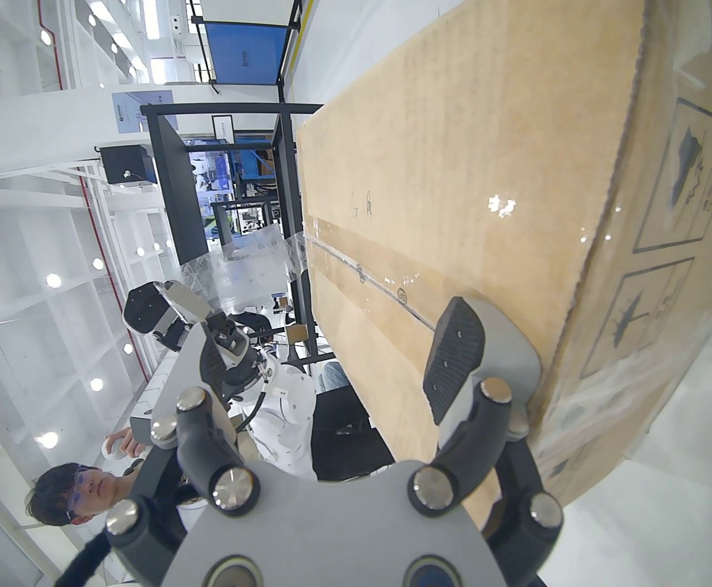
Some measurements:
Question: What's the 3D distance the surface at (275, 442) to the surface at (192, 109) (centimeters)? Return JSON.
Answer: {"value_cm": 81.8}

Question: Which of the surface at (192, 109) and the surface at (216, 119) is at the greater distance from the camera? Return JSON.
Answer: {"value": "surface at (216, 119)"}

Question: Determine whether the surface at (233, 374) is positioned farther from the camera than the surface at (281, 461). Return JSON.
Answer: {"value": false}

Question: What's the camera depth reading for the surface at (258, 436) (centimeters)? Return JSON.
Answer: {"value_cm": 41.1}

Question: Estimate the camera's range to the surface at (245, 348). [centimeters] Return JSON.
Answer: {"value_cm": 34.5}

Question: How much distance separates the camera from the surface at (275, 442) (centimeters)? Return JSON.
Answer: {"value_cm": 41.5}

